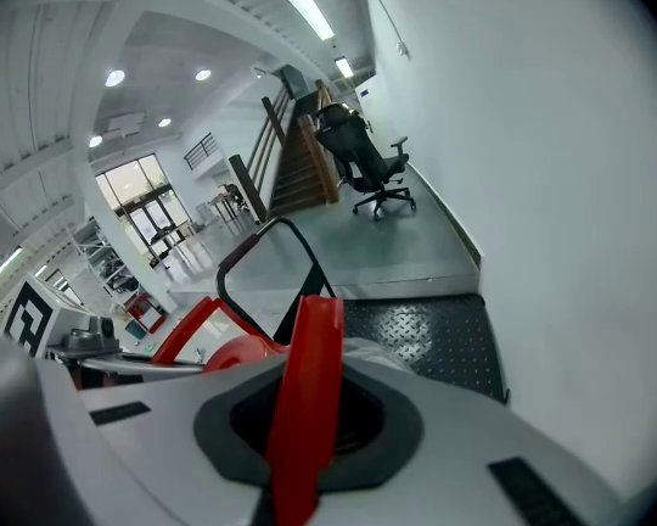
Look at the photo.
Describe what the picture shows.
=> A tilted wide-angle view over a grey and red machine shows a bright, white-walled indoor space with a dark textured ramp, a black office chair on a raised floor, a staircase with wooden posts, and large windows in the background.
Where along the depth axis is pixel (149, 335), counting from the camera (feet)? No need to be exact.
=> 6
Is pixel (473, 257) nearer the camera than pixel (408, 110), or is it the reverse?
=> pixel (473, 257)
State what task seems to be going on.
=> The machine carrying the camera seems to be facing or moving toward a dark textured ramp up to a raised floor, though a still photo can't confirm it.
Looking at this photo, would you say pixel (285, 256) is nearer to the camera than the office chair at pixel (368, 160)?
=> no
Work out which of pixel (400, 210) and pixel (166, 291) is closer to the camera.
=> pixel (400, 210)
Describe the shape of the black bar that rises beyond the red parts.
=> It is a bent loop with rounded corners, like an upside-down U.
